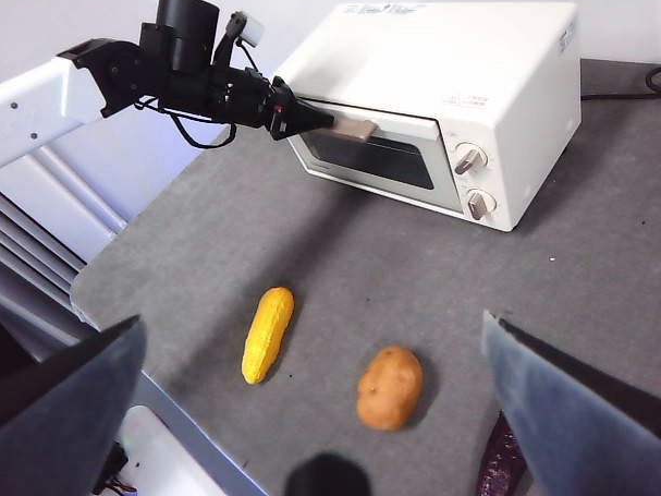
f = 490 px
claw alignment to the potato near (389, 391) ... Right: 0.071m and down: 0.263m.
